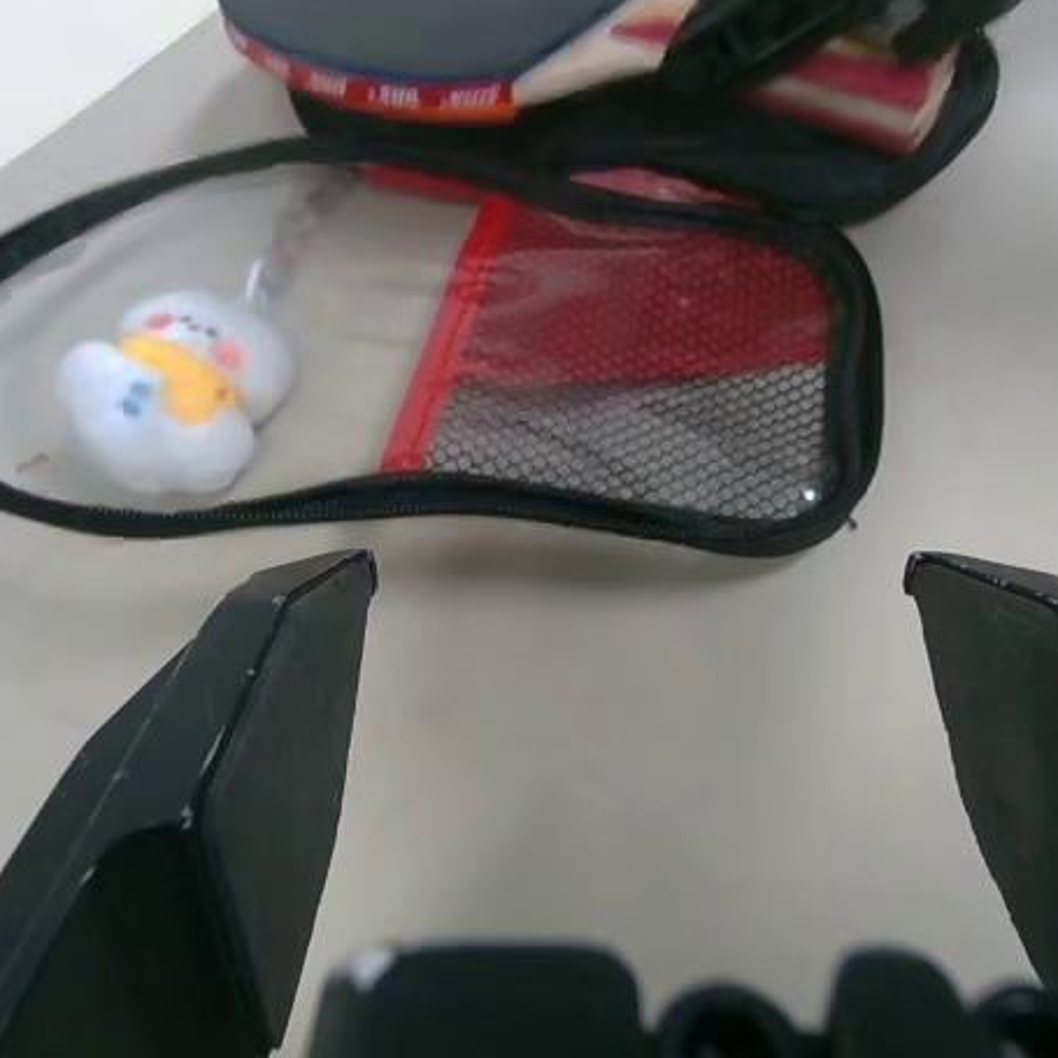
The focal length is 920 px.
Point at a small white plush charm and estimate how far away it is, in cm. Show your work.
Pixel: (168, 405)
Edge pixels: (101, 466), (254, 313)
Size in pixels = √((254 − 101)² + (466 − 313)²) = 216 px
True size ≈ 5.3 cm
Depth = focal length × true size ÷ size in pixels = 920 × 5.3 ÷ 216 = 22.6 cm
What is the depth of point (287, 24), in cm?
27.4
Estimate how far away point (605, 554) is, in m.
0.200
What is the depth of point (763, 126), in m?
0.257
